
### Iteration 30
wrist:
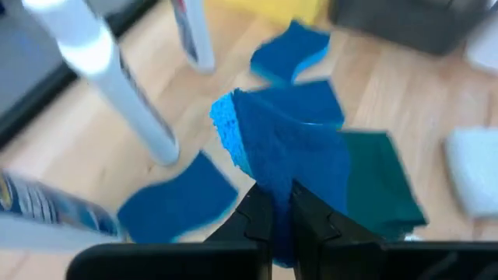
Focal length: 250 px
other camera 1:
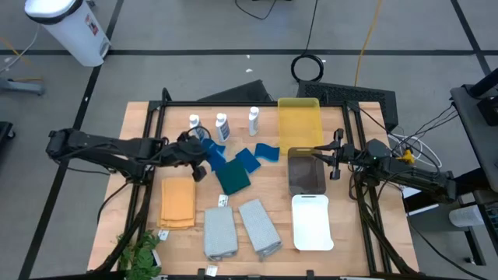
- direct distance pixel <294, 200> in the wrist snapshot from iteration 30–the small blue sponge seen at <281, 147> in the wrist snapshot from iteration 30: 1 inch.
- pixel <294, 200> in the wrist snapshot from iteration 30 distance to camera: 3 inches.

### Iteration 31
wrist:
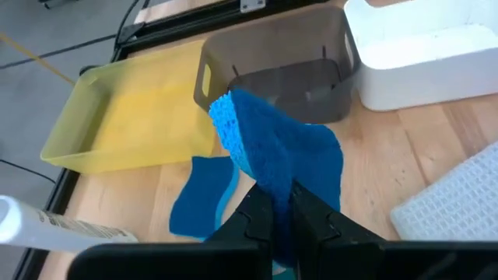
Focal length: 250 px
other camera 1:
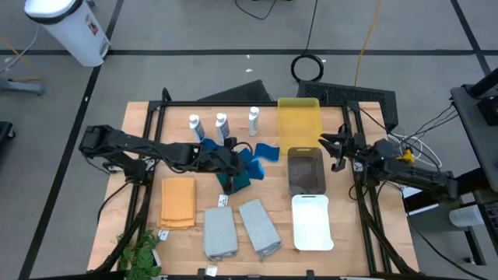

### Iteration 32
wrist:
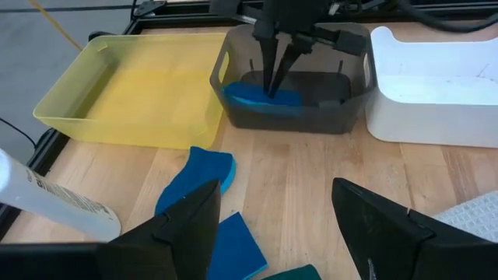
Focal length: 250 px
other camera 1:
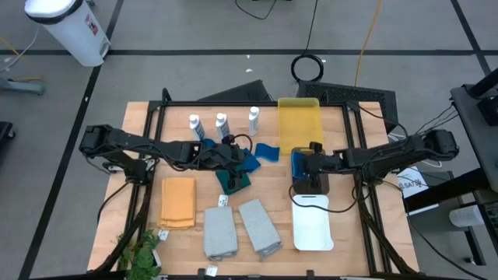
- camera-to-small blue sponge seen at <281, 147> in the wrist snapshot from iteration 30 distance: 4 inches.
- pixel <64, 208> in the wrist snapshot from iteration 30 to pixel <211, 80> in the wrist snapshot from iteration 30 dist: 9 inches.
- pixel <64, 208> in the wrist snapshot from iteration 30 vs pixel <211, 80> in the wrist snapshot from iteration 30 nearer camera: Pixel <64, 208> in the wrist snapshot from iteration 30.
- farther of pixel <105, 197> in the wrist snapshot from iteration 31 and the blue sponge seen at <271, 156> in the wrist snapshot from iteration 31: Pixel <105, 197> in the wrist snapshot from iteration 31.
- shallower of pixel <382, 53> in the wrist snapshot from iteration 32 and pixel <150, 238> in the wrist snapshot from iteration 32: Pixel <150, 238> in the wrist snapshot from iteration 32.
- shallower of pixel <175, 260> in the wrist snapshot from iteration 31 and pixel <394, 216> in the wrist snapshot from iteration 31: Pixel <175, 260> in the wrist snapshot from iteration 31.
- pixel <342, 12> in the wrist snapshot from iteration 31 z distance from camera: 12 inches.
